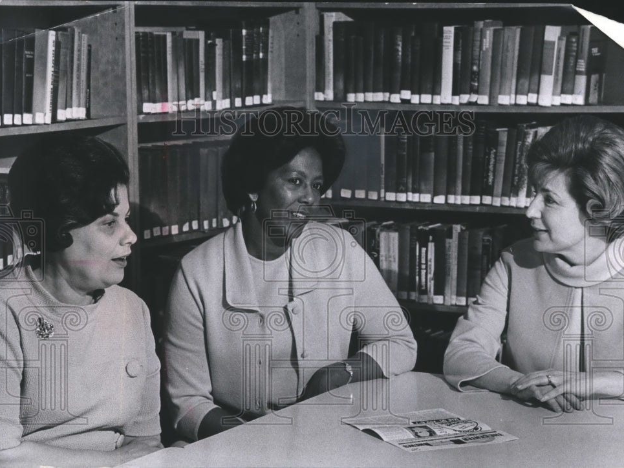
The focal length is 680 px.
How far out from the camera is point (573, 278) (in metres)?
1.90

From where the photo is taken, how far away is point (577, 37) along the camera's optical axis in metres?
2.09

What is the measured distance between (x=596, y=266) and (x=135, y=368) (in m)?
1.31

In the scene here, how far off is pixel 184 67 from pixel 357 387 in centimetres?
104

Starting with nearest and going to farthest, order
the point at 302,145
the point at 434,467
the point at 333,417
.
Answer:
the point at 434,467
the point at 333,417
the point at 302,145

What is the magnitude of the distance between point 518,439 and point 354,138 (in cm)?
103

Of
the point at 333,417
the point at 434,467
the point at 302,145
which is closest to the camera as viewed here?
the point at 434,467

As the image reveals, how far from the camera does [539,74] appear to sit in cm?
213

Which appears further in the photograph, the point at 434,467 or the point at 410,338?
the point at 410,338

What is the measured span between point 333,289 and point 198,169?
0.54 metres

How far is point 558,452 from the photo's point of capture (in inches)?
56.2

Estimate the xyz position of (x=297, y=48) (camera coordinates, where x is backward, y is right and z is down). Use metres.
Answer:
(-2.12, -0.05, -0.58)

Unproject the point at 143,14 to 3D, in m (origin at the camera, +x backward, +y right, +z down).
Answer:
(-1.90, -0.47, -0.62)

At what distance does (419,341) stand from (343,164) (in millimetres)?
599

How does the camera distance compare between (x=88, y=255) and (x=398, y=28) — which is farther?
(x=398, y=28)

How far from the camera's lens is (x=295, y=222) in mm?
1969

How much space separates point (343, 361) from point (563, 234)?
734mm

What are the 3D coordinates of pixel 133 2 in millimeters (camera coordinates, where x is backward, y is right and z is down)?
(-1881, -496, -644)

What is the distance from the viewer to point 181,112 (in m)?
1.96

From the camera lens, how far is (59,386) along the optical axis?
5.55ft

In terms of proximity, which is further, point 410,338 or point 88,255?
point 410,338

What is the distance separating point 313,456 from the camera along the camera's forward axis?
1416 millimetres

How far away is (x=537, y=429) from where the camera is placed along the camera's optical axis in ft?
5.05
